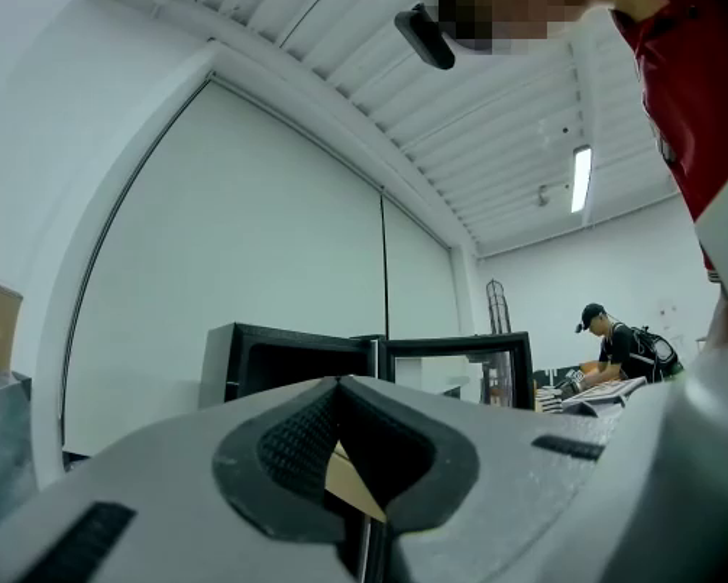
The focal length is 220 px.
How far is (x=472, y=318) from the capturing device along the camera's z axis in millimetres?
3396

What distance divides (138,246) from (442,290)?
3.256m

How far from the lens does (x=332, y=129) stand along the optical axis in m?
1.557

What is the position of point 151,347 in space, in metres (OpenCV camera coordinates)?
(-0.822, 0.246, 0.616)

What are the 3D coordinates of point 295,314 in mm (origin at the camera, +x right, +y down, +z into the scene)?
(-385, 137, 1206)

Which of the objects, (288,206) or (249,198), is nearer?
(249,198)

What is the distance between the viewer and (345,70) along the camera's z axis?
49.95 inches

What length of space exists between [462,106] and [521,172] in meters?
1.327

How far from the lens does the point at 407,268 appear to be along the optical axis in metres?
2.401

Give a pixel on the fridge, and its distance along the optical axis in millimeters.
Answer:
[288,358], 509 millimeters

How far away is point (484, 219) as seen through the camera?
3.397 metres

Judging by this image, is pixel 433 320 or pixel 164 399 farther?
pixel 433 320

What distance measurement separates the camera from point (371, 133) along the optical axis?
1.811 metres

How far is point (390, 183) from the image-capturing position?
2265 millimetres

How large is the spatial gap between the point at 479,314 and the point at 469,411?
4240 millimetres

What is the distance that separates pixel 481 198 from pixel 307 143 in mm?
2582

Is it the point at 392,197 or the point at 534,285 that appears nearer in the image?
the point at 392,197

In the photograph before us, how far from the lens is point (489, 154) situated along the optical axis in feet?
6.852
